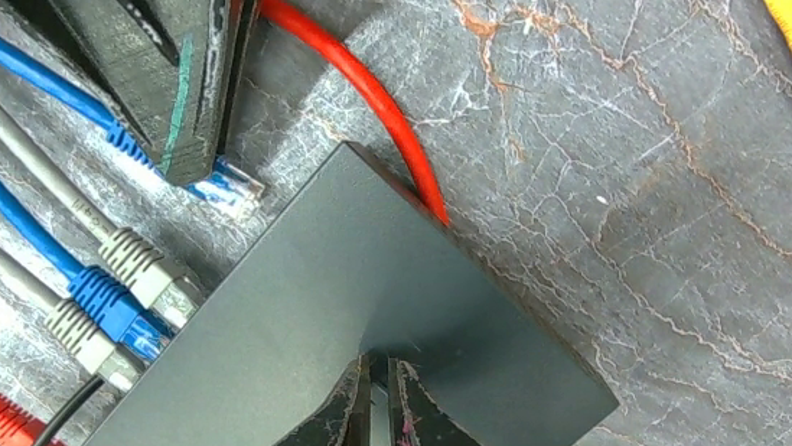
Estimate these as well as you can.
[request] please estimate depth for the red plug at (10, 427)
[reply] ~180 mm
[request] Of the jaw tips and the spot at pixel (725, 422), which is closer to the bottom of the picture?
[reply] the spot at pixel (725, 422)
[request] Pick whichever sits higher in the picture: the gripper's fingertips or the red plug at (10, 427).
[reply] the gripper's fingertips
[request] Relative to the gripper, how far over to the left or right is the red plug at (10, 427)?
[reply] left 120 mm
